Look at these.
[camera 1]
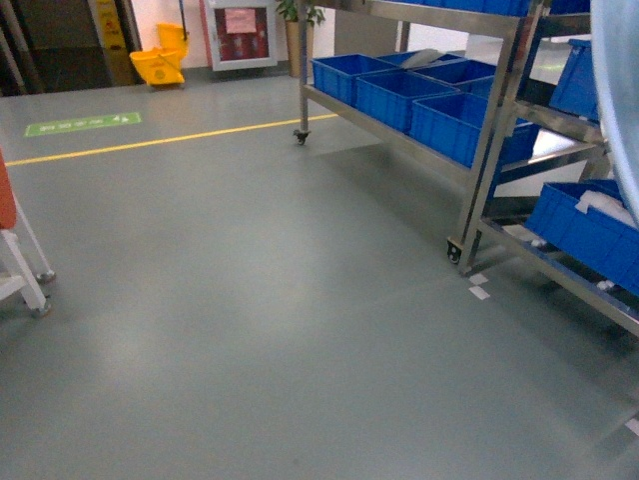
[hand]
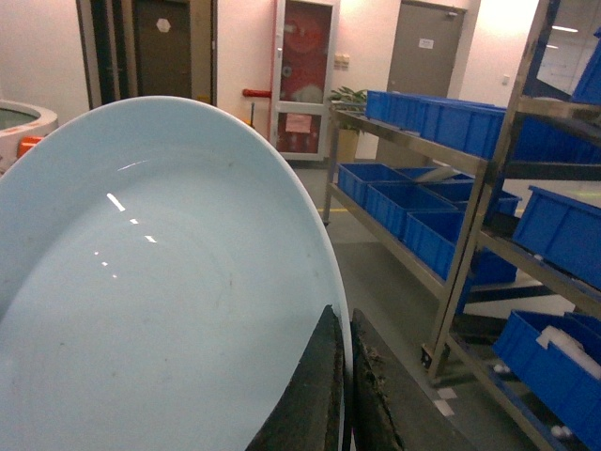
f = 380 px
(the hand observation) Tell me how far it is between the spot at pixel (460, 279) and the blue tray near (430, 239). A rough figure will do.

About 12 inches

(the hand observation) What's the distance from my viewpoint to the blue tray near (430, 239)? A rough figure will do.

About 63 inches

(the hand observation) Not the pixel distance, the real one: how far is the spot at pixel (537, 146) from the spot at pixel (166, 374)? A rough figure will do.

About 58 inches

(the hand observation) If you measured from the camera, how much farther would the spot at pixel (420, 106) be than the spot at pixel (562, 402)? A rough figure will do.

About 26 inches

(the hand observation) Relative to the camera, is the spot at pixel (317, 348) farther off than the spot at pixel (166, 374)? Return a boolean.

False

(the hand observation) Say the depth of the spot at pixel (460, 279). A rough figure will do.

About 52 inches

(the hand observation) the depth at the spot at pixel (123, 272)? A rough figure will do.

About 6 inches

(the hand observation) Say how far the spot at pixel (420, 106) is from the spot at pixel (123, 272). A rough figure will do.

About 71 inches

